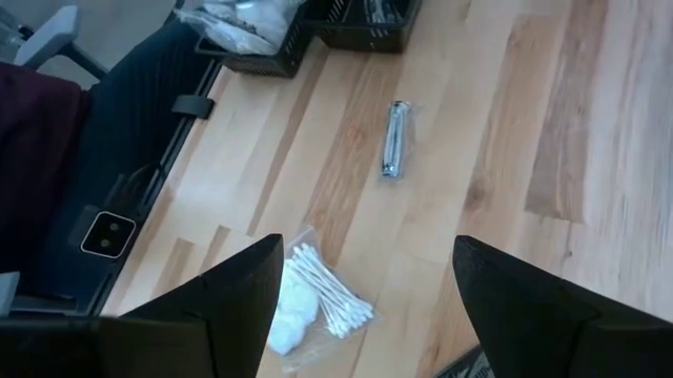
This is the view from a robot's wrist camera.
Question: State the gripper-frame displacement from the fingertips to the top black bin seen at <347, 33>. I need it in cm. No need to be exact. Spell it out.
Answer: Left: zero centimetres / up: eight centimetres / forward: twenty-seven centimetres

